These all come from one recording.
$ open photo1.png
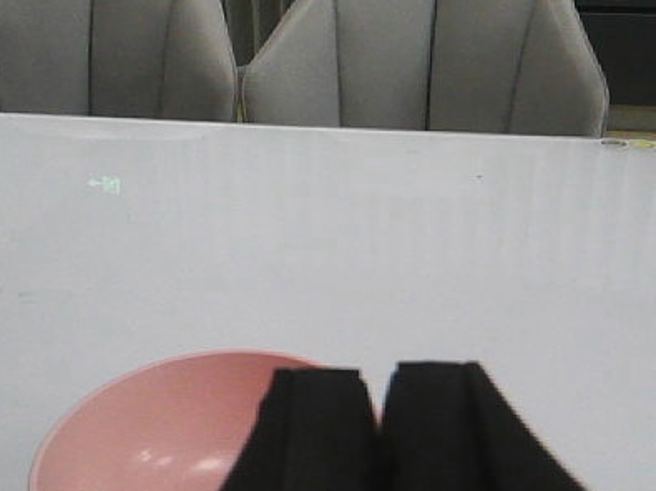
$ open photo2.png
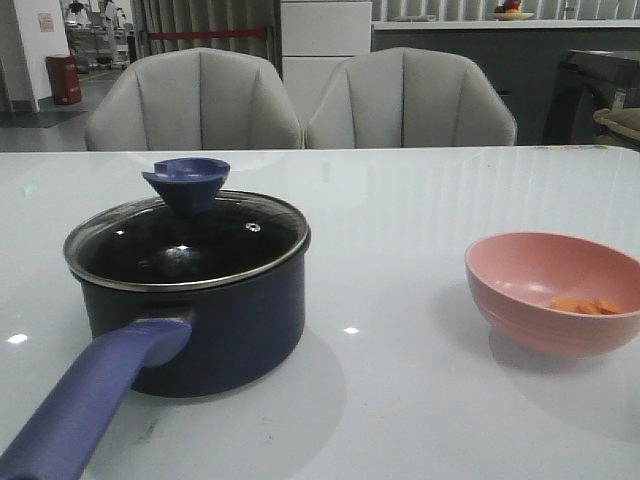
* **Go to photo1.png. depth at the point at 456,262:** 59.7 cm
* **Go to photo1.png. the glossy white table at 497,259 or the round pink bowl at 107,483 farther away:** the glossy white table
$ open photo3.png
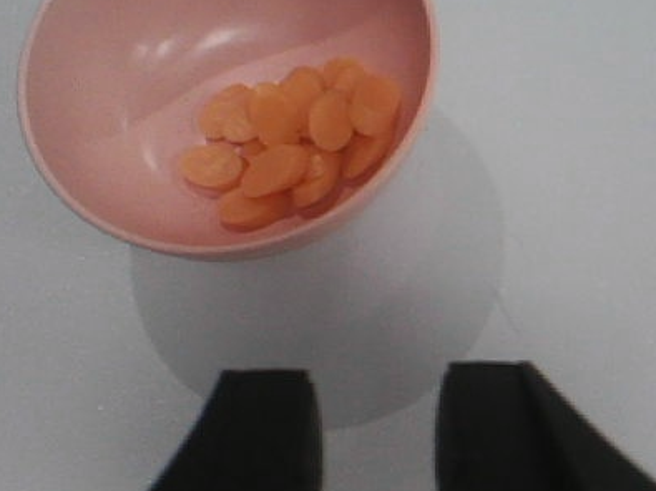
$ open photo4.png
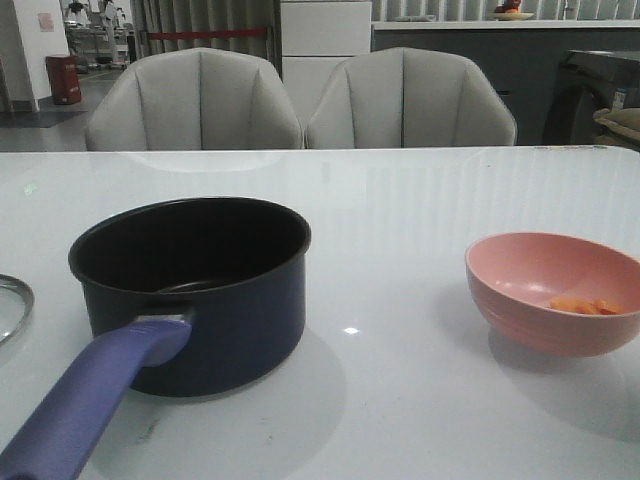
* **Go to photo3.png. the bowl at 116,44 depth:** 30.0 cm
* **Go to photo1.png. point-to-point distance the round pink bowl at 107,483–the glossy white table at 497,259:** 34.2 cm
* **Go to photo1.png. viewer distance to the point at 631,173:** 76.0 cm
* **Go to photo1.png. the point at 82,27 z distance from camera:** 121.1 cm
